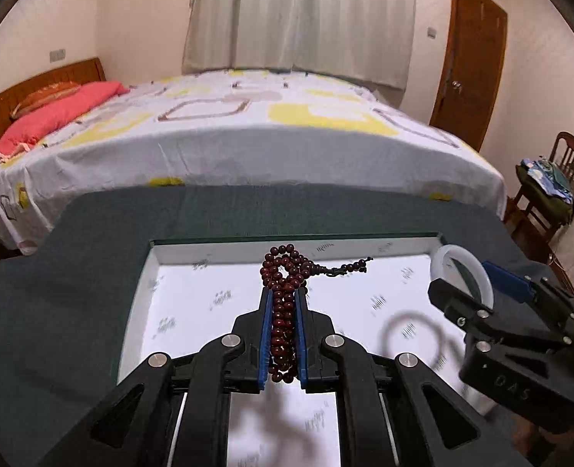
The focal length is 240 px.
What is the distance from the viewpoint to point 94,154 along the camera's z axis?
1.158 feet

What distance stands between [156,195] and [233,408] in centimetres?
34.3

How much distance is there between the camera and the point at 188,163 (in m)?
0.380

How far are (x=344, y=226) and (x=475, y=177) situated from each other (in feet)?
1.280

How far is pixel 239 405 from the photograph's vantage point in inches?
5.36

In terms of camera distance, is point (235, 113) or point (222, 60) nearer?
point (235, 113)

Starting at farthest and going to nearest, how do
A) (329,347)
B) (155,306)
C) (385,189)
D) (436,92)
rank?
(436,92), (385,189), (155,306), (329,347)

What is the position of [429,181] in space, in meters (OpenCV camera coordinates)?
(0.292, -0.107, 0.414)

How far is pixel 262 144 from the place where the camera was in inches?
14.85

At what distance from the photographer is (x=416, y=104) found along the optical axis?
5.082 feet

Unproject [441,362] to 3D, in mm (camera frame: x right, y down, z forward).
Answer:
(144, 118, 161)

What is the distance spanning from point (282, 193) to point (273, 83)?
30.44 inches

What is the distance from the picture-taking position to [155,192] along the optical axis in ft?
1.180

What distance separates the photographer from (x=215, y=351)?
2.65 inches

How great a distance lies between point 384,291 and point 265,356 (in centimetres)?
18.4

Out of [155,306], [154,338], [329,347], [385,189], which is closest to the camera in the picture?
[329,347]

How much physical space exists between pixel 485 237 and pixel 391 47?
65.31 inches

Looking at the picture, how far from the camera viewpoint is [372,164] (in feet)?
1.300

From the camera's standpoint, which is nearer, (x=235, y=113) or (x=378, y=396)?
(x=378, y=396)

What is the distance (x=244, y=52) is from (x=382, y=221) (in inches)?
61.27

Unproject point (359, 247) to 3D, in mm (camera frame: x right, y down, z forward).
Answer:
(76, 15, 239)

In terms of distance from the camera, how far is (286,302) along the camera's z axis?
0.363 feet

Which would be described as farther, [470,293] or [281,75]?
[281,75]
